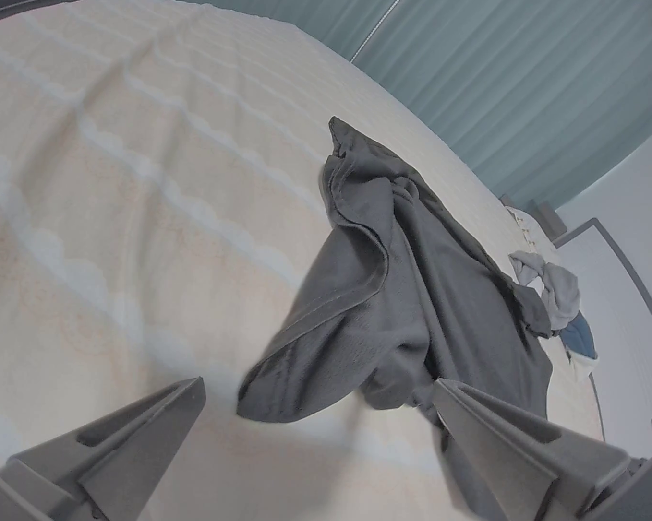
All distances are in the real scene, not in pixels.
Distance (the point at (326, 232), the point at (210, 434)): 14.8 centimetres
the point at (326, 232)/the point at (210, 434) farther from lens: the point at (326, 232)
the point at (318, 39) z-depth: 110.4 centimetres
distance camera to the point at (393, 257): 20.8 centimetres
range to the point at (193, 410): 7.8 centimetres
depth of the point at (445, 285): 24.0 centimetres
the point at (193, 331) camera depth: 10.1 centimetres
